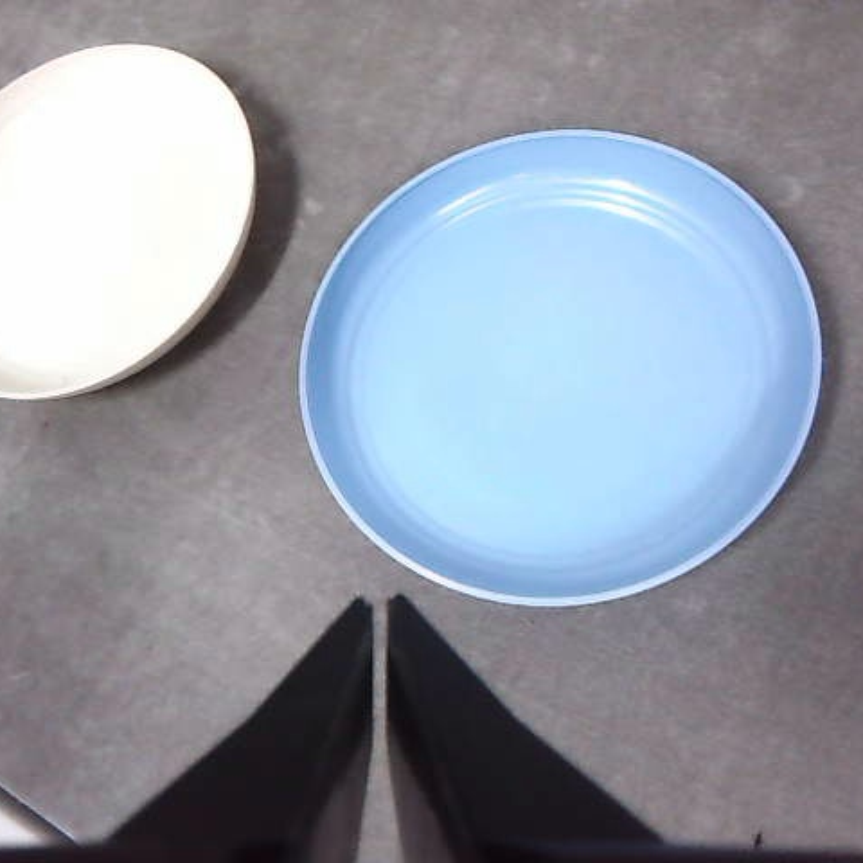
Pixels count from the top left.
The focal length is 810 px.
Suppose the white plate at (x=80, y=216) gets bumped rightward in the photo. Does that move it toward the centre? Answer in JSON. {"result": "yes"}
Would the horizontal pixel coordinate of the centre be smaller than that of the blue plate at (x=563, y=342)? Answer in JSON. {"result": "yes"}
